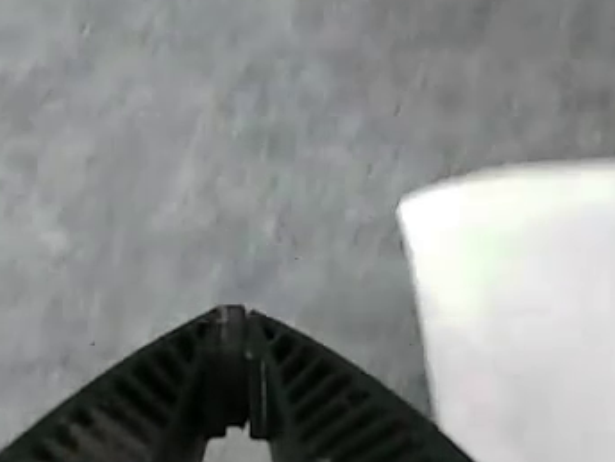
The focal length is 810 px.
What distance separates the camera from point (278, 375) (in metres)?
0.107

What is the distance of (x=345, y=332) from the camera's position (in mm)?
221

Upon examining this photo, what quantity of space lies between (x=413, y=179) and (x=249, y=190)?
43 millimetres

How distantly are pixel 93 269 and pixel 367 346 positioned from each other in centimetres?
7.5

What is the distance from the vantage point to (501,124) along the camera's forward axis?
21.3 cm

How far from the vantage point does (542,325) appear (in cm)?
22.4

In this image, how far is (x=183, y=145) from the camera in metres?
0.207

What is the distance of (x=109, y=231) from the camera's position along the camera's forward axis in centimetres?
21.0

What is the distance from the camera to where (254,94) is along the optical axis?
8.11 inches

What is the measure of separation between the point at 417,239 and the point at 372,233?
1.2cm

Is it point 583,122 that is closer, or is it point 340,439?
point 340,439

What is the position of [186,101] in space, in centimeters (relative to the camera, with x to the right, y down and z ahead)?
(-3.1, -3.3, 20.5)

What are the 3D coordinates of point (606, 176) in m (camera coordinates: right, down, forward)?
(0.079, -0.015, 0.218)

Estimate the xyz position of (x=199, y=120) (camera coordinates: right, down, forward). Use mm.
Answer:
(-28, -28, 206)

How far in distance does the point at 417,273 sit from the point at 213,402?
4.43 inches

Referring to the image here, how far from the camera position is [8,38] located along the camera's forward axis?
0.199 meters

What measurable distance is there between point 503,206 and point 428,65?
0.042 metres

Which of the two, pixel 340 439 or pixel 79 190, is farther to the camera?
pixel 79 190

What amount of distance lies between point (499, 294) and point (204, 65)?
99 millimetres

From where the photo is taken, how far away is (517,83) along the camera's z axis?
211 millimetres

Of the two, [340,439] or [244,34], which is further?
[244,34]
